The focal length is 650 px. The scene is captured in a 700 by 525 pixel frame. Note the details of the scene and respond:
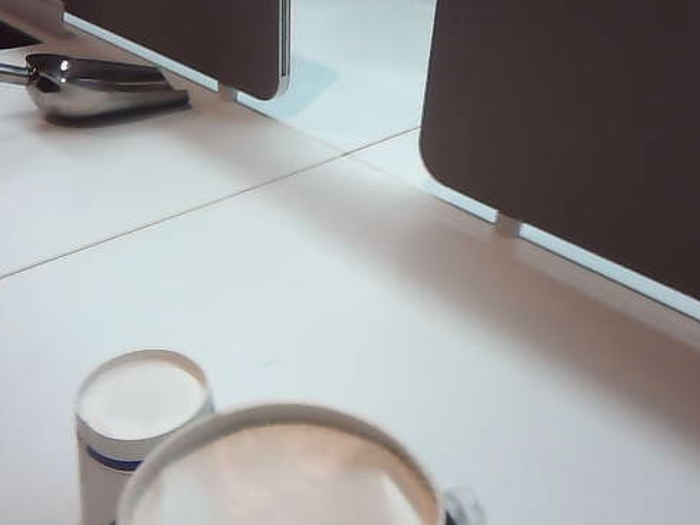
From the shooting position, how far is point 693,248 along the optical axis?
455 mm

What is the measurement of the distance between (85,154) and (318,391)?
15.30 inches

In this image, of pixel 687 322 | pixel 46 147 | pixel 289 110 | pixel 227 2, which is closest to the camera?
pixel 687 322

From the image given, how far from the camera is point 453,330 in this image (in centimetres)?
45.7

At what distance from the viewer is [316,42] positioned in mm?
1031

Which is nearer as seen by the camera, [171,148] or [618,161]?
[618,161]

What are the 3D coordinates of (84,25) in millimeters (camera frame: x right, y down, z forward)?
(-399, -356, 990)

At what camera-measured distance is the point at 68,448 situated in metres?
0.350

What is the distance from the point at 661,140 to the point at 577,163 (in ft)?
0.208

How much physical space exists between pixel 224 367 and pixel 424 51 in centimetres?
77.1

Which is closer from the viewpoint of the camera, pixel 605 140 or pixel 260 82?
pixel 605 140

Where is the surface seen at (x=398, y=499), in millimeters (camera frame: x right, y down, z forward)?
(7, 33, 90)

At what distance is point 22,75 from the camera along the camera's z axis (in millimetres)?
673

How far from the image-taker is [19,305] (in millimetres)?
445

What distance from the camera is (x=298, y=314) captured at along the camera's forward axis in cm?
45.8

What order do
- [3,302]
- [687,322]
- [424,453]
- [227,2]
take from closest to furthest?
[424,453]
[3,302]
[687,322]
[227,2]

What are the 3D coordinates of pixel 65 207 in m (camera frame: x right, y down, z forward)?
(-0.240, -0.046, 0.555)

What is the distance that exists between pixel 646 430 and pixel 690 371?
7.5cm

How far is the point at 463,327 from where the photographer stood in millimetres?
459

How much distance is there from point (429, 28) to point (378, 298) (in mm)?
825

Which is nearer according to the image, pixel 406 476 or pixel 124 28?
pixel 406 476

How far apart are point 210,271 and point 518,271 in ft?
0.796

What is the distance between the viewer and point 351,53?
0.992 meters
